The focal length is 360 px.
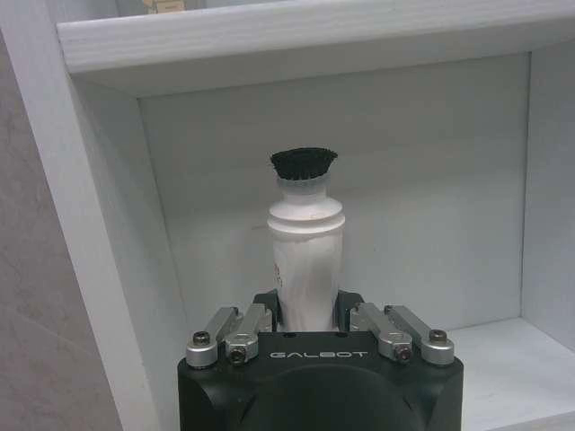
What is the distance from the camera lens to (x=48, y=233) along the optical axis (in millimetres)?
232

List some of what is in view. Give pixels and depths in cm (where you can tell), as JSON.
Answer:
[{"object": "black cap", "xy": [304, 163]}, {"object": "shelf floor", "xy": [504, 354], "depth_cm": 25.4}, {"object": "overhead shelf", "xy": [305, 40], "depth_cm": 14.2}]

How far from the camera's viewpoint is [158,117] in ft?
0.713

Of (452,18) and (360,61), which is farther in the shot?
(360,61)

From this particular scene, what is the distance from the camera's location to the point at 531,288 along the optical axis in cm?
27.0

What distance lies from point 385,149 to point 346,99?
0.044 meters

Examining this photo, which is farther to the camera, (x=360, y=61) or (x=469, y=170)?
(x=469, y=170)

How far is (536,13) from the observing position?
6.06 inches

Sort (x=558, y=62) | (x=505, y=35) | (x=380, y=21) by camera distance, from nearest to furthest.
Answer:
(x=380, y=21), (x=505, y=35), (x=558, y=62)

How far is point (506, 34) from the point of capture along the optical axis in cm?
17.1

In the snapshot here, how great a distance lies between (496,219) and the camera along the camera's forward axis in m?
0.266

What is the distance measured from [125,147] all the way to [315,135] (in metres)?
0.118

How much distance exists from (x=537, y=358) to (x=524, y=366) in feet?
0.047

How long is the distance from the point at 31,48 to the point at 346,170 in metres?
0.179

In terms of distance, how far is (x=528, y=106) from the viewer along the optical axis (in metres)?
0.246

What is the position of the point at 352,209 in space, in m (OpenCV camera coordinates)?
(0.046, -0.008, 0.252)

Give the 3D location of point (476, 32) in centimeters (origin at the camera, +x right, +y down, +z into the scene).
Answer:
(8.6, -8.7, 16.0)

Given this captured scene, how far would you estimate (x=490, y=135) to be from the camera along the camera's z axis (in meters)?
0.250
